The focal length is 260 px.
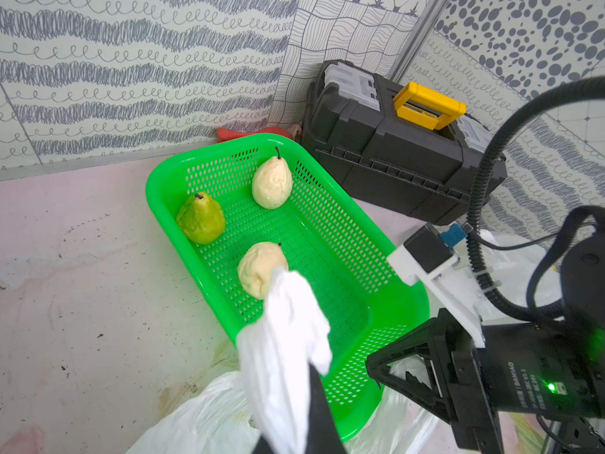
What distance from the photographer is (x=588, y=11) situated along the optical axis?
456mm

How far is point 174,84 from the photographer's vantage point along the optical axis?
1.396 ft

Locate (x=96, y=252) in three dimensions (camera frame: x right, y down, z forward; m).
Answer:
(-0.276, 0.032, 0.349)

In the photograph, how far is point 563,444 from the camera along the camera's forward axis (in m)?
0.403

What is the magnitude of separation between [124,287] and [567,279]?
1.397ft

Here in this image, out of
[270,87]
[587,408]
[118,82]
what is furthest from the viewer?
[270,87]

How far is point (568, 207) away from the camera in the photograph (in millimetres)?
557

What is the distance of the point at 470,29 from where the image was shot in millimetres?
595

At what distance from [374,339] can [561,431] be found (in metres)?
0.349

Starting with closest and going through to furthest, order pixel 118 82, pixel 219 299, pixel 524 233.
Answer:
1. pixel 219 299
2. pixel 118 82
3. pixel 524 233

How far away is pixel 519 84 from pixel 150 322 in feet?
2.615

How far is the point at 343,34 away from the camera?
0.545m

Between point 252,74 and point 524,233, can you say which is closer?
point 252,74

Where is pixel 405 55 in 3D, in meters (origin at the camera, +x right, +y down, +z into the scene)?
(0.278, -0.436, 0.701)

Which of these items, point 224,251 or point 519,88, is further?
point 519,88

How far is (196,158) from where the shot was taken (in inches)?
14.58

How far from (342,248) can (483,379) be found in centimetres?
27.6

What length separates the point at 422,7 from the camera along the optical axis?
24.53 inches

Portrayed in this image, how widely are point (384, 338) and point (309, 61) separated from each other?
20.33 inches

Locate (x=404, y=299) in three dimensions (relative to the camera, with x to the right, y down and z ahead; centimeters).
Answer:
(14.9, 9.8, 38.9)

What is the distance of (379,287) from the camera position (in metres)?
0.428

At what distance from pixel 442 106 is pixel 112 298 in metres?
0.591

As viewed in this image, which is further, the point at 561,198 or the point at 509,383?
the point at 561,198
